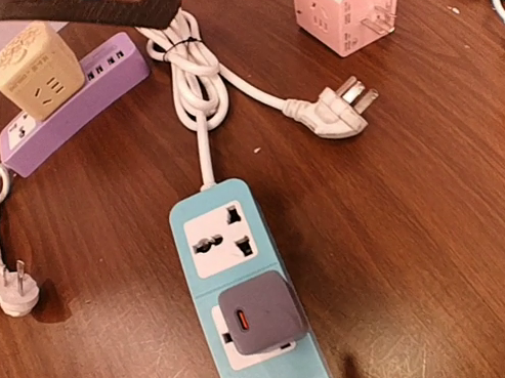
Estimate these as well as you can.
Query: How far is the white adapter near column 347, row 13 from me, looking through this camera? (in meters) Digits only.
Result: 0.213
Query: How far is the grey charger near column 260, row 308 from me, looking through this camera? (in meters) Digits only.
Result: 0.130
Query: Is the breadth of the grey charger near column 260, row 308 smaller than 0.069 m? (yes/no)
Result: yes
